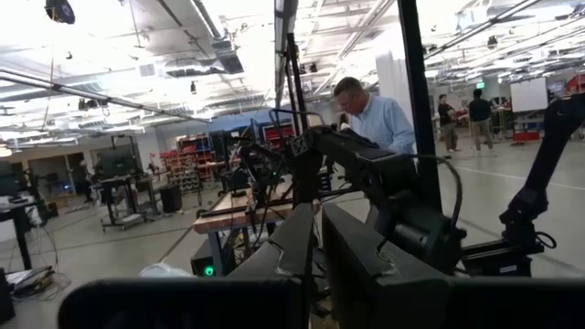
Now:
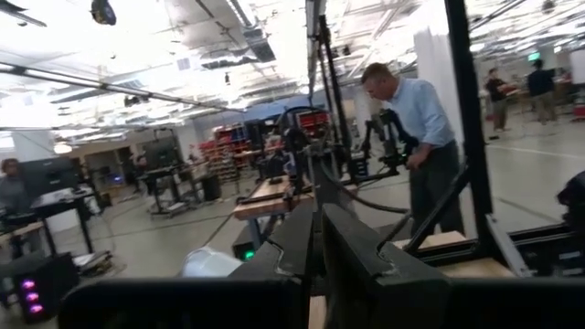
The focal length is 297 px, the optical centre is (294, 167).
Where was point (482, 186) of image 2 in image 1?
[436, 202]
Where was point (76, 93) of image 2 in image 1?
[22, 93]
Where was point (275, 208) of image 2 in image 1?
[237, 222]
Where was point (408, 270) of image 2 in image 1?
on the gripper
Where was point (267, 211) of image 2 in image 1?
[228, 225]
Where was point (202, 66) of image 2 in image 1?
[167, 73]
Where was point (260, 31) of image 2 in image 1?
[228, 43]
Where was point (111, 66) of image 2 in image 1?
[66, 66]
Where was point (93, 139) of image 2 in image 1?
[40, 143]
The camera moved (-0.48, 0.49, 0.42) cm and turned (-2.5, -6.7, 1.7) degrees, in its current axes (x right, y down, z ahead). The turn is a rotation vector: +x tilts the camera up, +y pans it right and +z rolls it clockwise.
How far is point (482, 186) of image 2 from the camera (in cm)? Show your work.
Same point in image 1: (436, 202)
Lens distortion: small
Without the rotation = (436, 202) rotated by (2.5, 6.7, -1.7) degrees = (482, 186)
Shift in x = 482 − 482 = 0 px, too small to triangulate
Depth ≈ 69.6 cm
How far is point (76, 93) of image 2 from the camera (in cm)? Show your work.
Same point in image 1: (22, 93)
Lens distortion: small
Without the rotation = (22, 93) rotated by (2.5, 6.7, -1.7) degrees = (76, 94)
Shift in y = 94 − 93 = 1 px, too small to triangulate
Depth ≈ 508.8 cm
